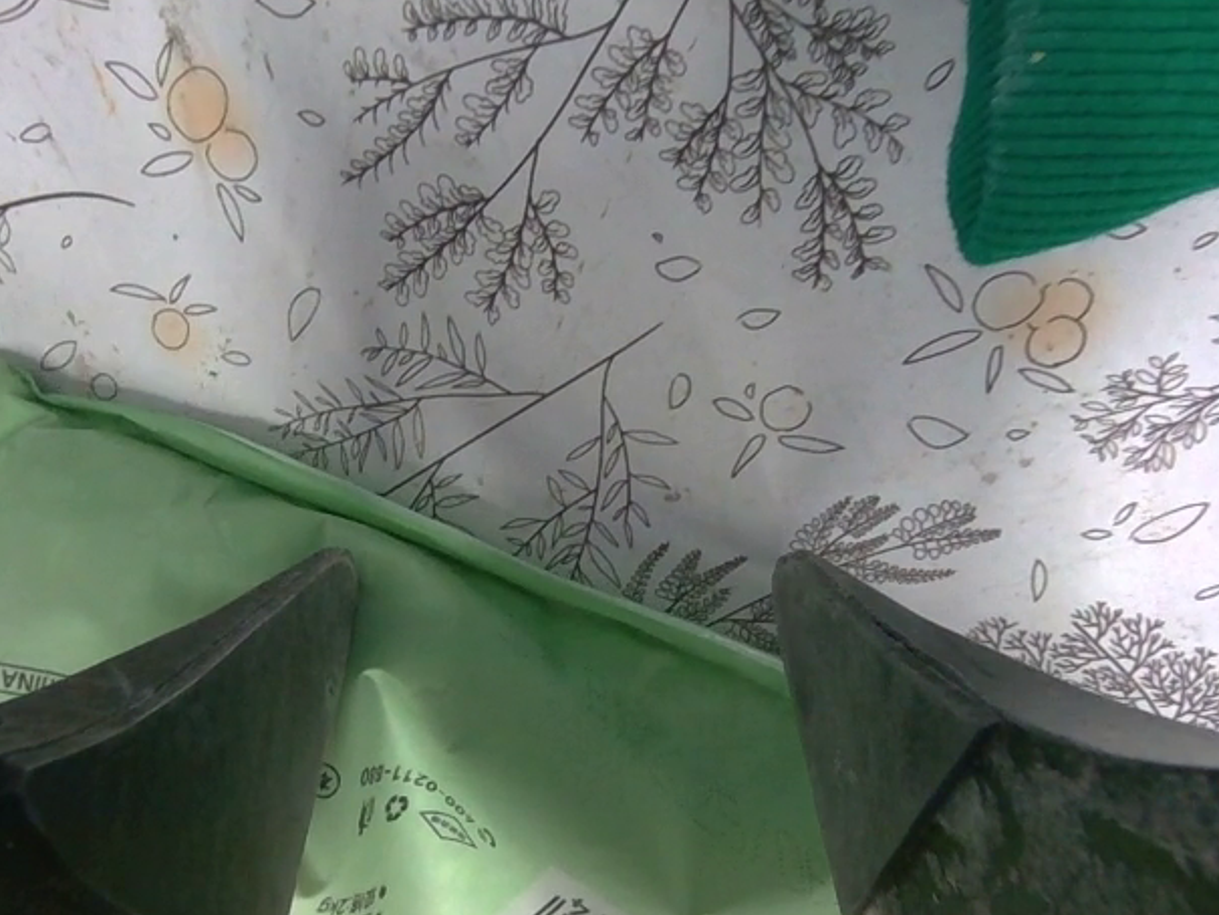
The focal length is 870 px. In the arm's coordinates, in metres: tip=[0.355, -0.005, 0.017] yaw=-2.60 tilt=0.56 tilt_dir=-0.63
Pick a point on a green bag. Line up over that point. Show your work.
Green bag: at (569, 756)
Where the gripper would land: (581, 537)
Offset right in the picture ≈ 0.004 m
Offset up in the picture ≈ -0.029 m
Picture right, in the arm's axes = (cos(yaw), sin(yaw)) = (cos(-2.60), sin(-2.60)) = (-0.857, -0.516)
Picture up, in the arm's axes = (-sin(yaw), cos(yaw)) = (0.516, -0.857)
Move = offset right · picture right + offset up · picture up = 0.004 · (-0.857, -0.516) + (-0.029) · (0.516, -0.857) = (-0.018, 0.023) m
Target = tip + move = (0.355, -0.005) + (-0.018, 0.023) = (0.337, 0.018) m
Length of the move = √((-0.018)² + 0.023²) = 0.029 m
Lined up to begin with (within 0.02 m)? 0.029 ≥ 0.02, so no
